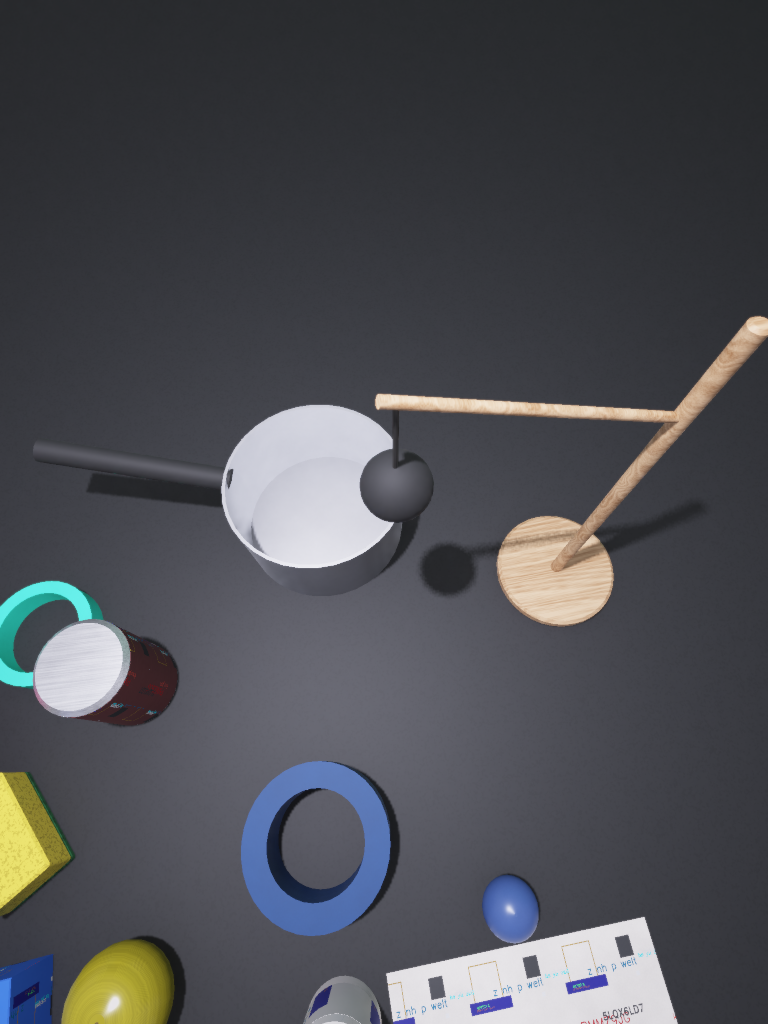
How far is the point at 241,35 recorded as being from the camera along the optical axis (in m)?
1.002

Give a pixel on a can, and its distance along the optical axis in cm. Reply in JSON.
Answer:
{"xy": [104, 675], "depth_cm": 40.8}

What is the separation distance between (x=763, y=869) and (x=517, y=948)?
214 mm

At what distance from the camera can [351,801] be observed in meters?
0.425

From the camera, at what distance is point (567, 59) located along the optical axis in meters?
0.953

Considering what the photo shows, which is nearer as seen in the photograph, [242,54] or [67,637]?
[67,637]

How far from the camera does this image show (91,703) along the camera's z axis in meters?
0.400

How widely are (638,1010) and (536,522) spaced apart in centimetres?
39.9

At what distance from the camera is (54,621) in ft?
1.765

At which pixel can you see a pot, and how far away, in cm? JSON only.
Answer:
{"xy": [281, 494], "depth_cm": 59.0}

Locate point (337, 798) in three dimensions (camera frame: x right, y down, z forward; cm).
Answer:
(-4.1, 25.0, 46.8)

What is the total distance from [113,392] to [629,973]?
0.764 m

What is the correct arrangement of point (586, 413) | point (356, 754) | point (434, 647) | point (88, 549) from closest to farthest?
1. point (586, 413)
2. point (356, 754)
3. point (434, 647)
4. point (88, 549)

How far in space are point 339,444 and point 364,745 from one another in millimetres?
303

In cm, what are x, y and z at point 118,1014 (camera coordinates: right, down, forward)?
(-17.7, 33.6, 35.8)

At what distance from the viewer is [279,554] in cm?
56.1

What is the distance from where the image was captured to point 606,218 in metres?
0.777

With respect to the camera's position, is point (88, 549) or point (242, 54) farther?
point (242, 54)

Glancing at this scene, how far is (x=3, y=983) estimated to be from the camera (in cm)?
37.6
